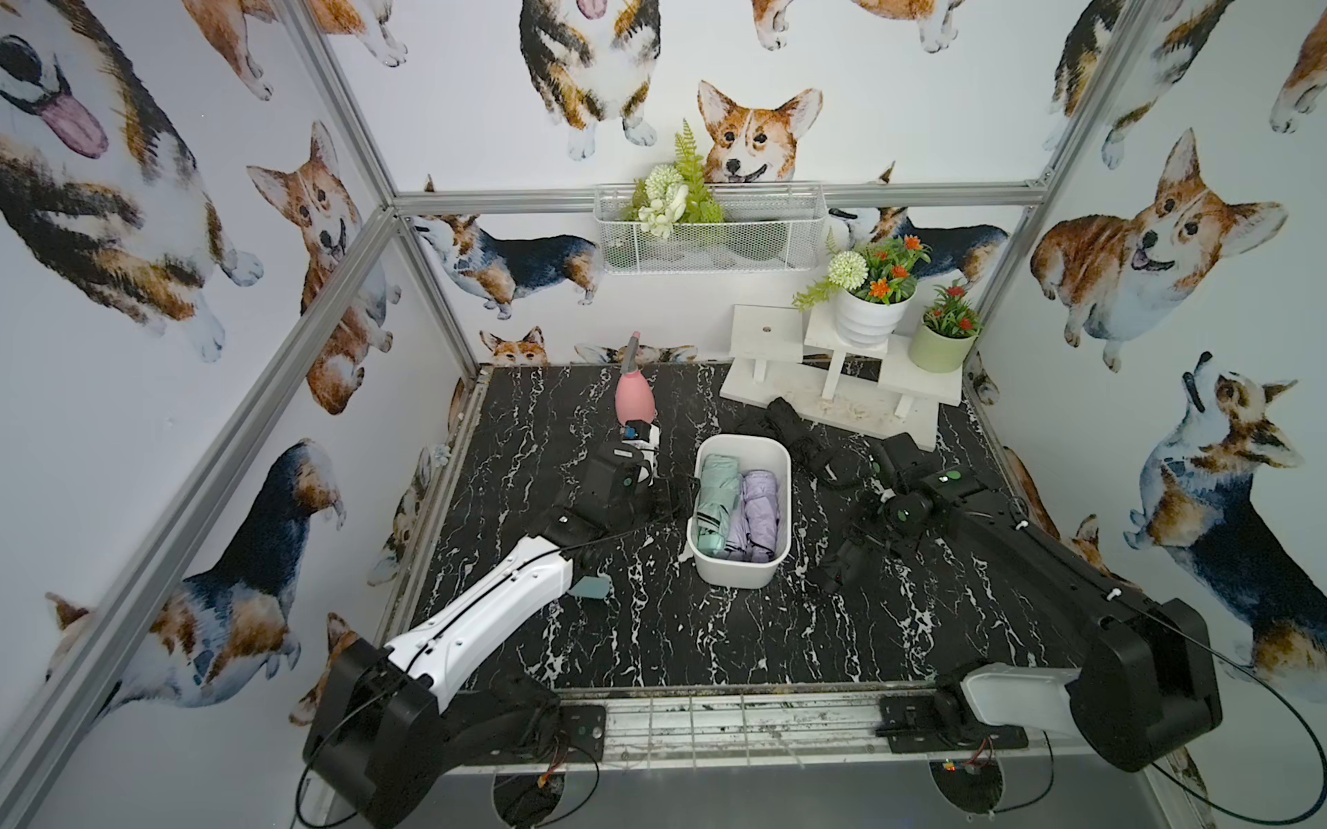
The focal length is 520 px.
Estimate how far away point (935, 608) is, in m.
0.873
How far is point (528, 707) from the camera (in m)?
0.627
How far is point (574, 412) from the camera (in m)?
1.154
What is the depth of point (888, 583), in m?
0.902
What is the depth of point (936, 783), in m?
0.713
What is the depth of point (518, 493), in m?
1.023
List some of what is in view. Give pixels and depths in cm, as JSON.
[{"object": "green pot red flowers", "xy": [942, 338], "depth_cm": 93.1}]
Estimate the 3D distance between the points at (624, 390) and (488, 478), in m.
0.326
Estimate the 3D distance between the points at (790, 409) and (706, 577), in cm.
39.8
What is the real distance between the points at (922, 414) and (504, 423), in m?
0.914
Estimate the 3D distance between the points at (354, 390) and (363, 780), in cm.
61.5
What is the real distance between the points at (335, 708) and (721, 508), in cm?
58.1
